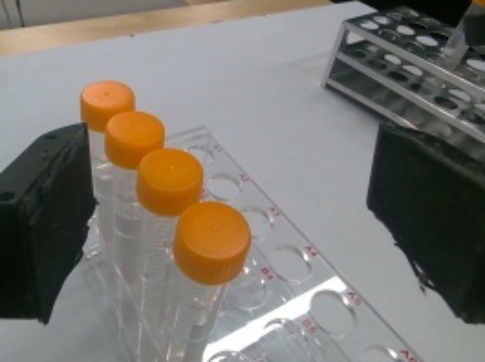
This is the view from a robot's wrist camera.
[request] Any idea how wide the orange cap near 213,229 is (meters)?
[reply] 0.02 meters
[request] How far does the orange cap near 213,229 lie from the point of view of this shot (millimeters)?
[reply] 108 millimeters
